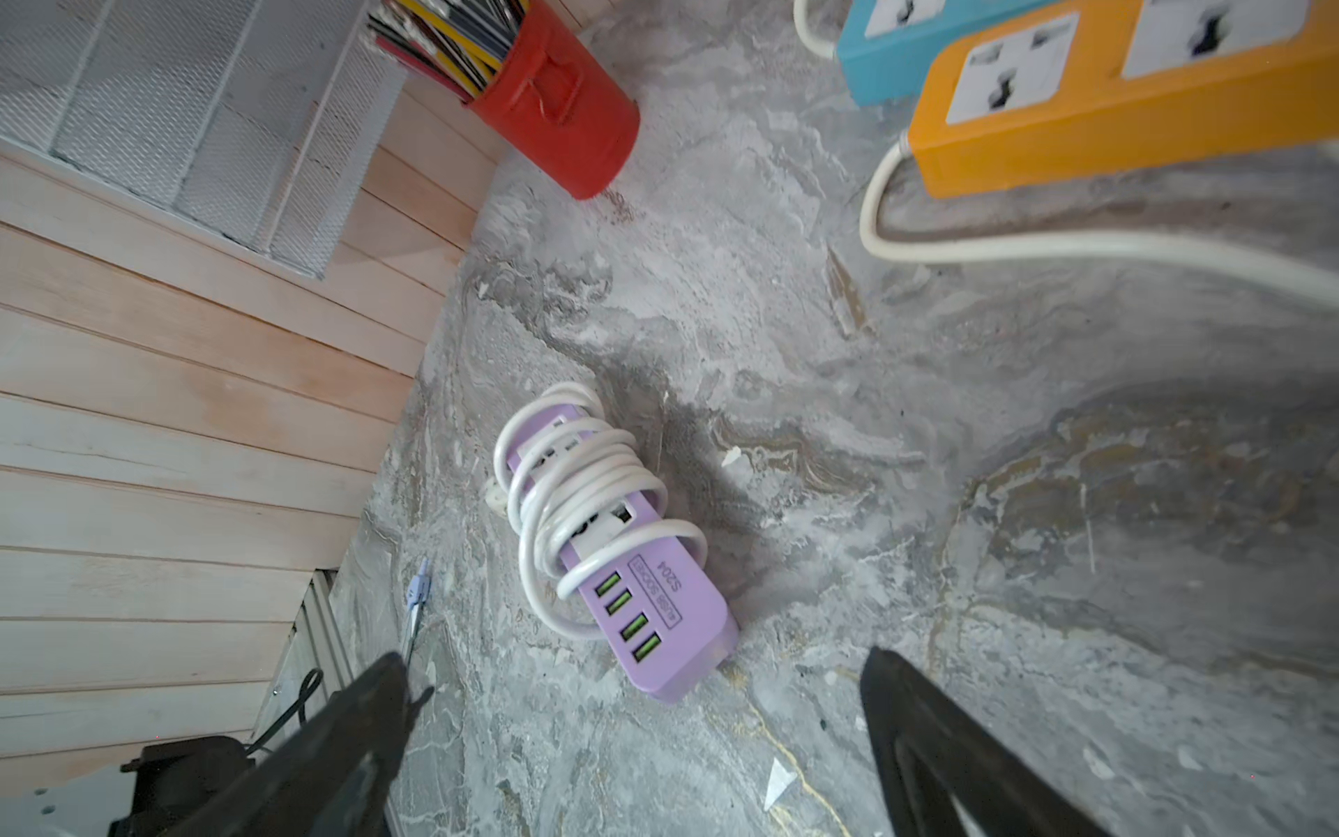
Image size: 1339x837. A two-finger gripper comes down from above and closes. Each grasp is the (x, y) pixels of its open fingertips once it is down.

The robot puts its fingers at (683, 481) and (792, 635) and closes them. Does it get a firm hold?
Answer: No

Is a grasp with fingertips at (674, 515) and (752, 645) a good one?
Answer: Yes

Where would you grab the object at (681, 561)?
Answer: [[660, 510], [679, 725]]

